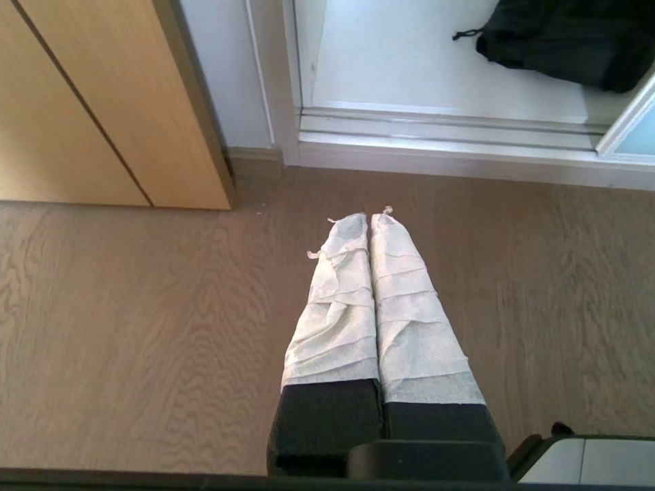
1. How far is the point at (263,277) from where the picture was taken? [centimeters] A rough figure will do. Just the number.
82
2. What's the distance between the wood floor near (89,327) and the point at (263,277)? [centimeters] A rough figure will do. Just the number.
32
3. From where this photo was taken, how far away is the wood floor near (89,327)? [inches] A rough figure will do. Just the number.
30
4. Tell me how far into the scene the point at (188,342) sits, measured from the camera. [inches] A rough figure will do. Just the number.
30
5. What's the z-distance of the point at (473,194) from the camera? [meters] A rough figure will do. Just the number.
0.91
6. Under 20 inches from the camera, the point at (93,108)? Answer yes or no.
No
